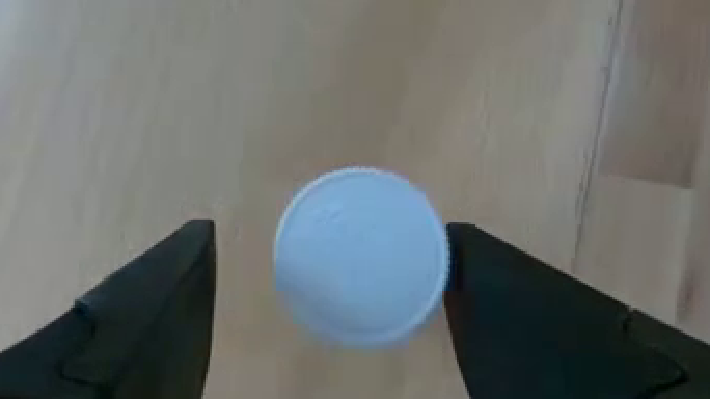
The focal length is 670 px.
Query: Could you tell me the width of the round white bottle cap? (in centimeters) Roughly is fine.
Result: ~3cm.
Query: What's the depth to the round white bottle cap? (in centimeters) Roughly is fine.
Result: ~10cm.
